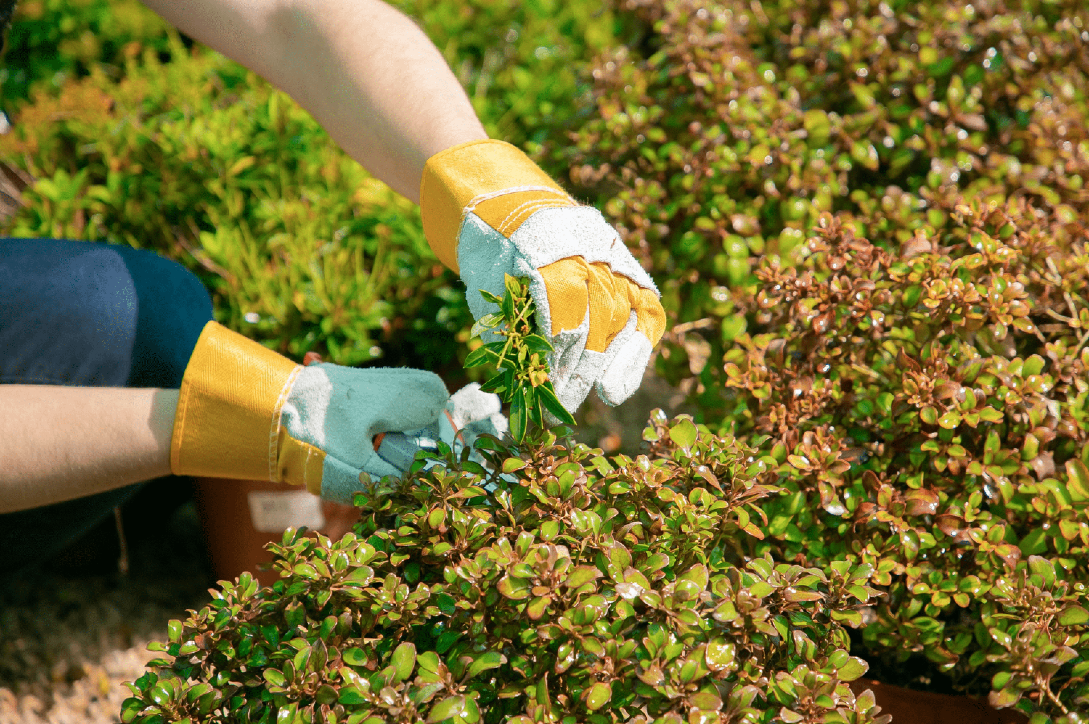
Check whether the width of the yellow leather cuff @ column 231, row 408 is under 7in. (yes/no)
Yes
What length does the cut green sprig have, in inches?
About 4.2in.
